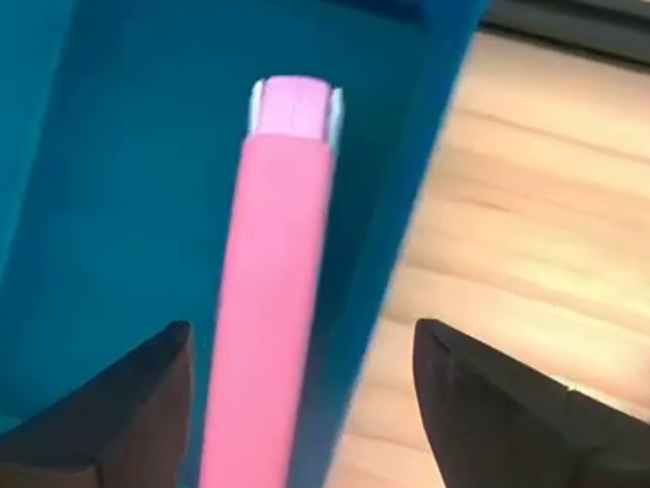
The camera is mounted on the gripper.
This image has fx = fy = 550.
Would the spot at pixel <282, 92> be more than 10 in from the camera in this shot? Yes or no?

no

Tell me how far into the scene the spot at pixel <81, 40> sits, measured from the camera. (in inches) Digits only.

10.0

What distance separates the spot at pixel <359, 120> from the camera, in inches? Digits only.

9.9

How much depth separates the spot at pixel <130, 406> from the spot at pixel <89, 142>, in inches? Digits only.

7.4

